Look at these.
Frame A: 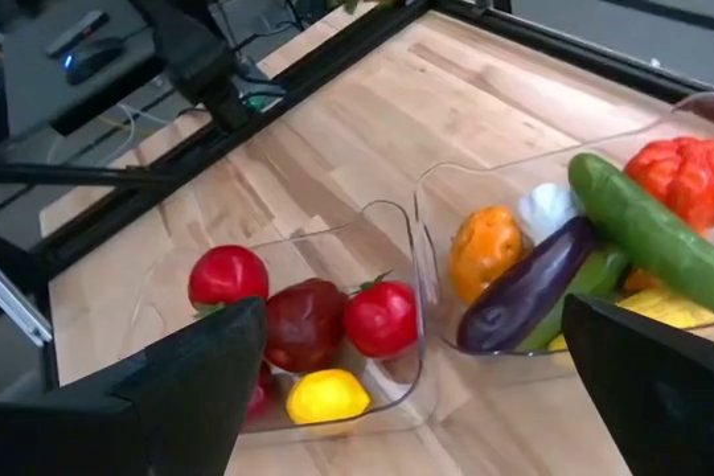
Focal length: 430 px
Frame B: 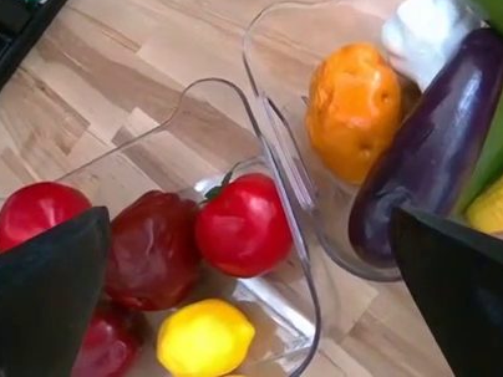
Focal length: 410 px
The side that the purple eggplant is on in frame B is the right.
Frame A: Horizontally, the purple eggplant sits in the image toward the right.
